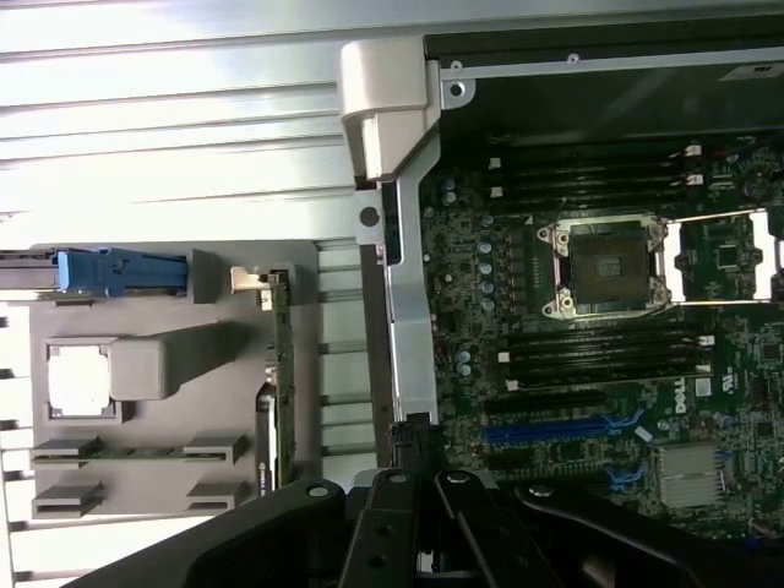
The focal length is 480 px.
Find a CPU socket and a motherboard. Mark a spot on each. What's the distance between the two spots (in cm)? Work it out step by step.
CPU socket: at (608, 263), depth ≈ 35.1 cm
Motherboard: at (605, 293), depth ≈ 35.2 cm
Difference in the image plane ≈ 2.2 cm
Depth difference = 35.2 - 35.1 = 0.1 cm
Straight-line distance = √(difference in the image plane² + depth difference²) = √(2.2² + 0.1²) = 2.2 cm
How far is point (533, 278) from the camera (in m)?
0.351
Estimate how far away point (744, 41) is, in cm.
20.6
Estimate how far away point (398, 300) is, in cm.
21.0
